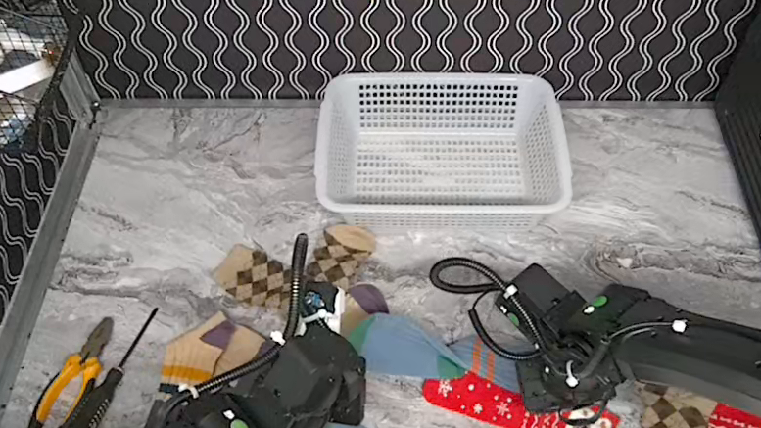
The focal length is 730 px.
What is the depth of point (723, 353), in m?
0.552
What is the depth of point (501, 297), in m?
0.749
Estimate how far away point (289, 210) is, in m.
1.095
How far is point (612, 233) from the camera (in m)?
1.075
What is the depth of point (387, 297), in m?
1.001
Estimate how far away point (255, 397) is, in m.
0.650
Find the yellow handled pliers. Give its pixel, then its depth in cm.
(62, 398), 91.0 cm
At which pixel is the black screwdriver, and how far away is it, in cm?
(92, 410), 87.8 cm
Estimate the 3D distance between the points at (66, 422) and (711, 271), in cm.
87.0
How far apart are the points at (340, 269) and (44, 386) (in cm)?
39.7
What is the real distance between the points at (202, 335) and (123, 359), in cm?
10.4
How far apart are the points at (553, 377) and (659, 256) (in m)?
0.375
